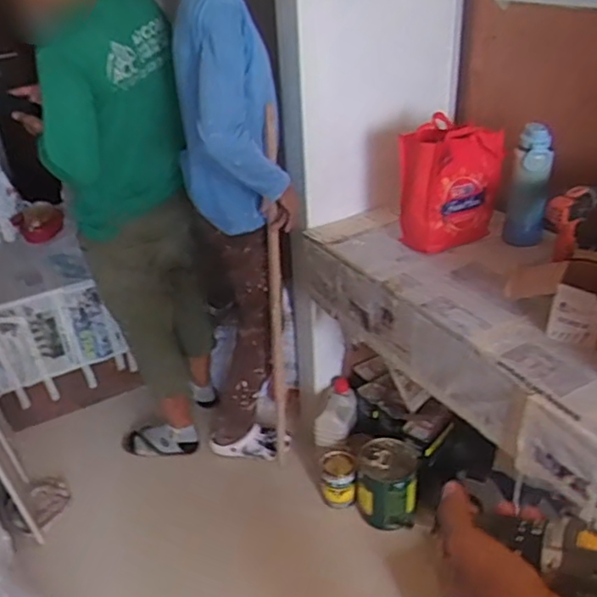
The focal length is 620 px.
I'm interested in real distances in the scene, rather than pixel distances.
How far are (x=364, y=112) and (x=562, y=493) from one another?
113.7cm

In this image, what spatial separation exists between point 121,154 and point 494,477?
3.947 feet

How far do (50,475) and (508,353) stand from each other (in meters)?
1.503

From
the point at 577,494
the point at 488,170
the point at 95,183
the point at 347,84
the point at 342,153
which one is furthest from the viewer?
the point at 342,153

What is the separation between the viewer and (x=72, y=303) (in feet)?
6.767

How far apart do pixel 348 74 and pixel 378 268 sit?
1.888 ft

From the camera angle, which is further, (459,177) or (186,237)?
(186,237)

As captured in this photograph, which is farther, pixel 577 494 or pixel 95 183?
pixel 95 183

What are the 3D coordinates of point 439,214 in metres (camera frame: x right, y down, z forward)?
(0.316, -0.187, 1.386)

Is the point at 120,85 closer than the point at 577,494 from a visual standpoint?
No

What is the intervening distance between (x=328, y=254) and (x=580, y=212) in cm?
59.3

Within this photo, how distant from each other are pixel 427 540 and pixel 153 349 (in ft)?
3.017

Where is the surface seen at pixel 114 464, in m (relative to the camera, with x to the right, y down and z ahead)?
(-0.588, 0.529, 1.977)

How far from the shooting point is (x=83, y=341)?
2.143 metres

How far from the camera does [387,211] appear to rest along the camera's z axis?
63.14 inches

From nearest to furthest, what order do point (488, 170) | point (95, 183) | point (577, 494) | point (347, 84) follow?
point (577, 494)
point (488, 170)
point (95, 183)
point (347, 84)

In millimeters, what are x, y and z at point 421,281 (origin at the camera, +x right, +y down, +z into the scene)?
(266, -38, 1347)

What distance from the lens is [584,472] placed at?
0.974m

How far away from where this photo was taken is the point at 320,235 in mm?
1583

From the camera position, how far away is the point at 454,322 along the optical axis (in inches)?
47.57

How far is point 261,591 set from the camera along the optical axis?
5.089 ft

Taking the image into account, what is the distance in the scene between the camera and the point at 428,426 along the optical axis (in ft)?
5.394

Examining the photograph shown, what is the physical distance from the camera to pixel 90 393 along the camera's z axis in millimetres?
2208
